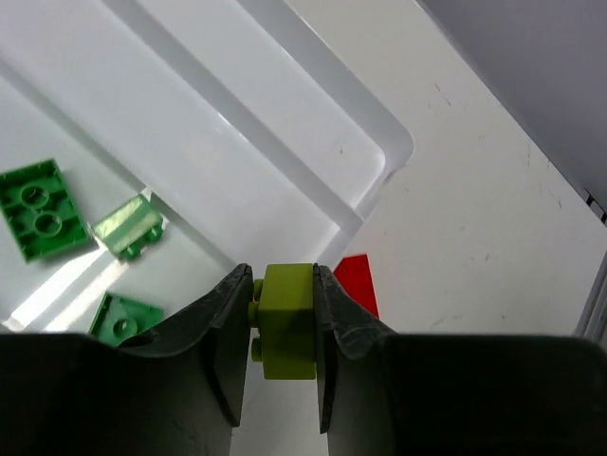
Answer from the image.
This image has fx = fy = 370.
Q1. What's the depth to point (347, 73)? Use millimeters. A rough figure will do. Answer in JSON.
A1. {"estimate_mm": 272}

Q2. Could you estimate how far point (506, 230) is from the camera? Use millimeters. A rough figure will do. Answer in JSON.
A2. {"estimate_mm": 355}

Q3. How far from the camera would you say point (137, 359) is? Use millimeters. A rough figure will do. Answer in JSON.
A3. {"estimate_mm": 43}

Q4. Would you say point (488, 206) lies more than 580 millimetres from where the camera is? Answer in JSON.
A4. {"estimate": false}

Q5. Can you estimate how far point (347, 73) is from point (137, 359)? Use millimeters. A rough figure will do. Answer in JSON.
A5. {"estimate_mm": 269}

Q6. Which one is closer up, point (332, 83) or point (499, 357)? Answer in JSON.
A6. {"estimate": "point (499, 357)"}

Q7. Need depth of point (301, 295) from the camera. Use millimeters. A rough figure will do. Answer in JSON.
A7. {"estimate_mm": 126}

